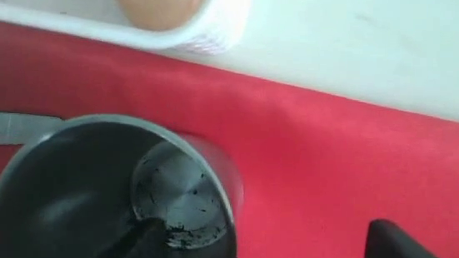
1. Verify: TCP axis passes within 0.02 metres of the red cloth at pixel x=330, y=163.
No
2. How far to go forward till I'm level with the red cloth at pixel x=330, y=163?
Approx. 6.4 centimetres
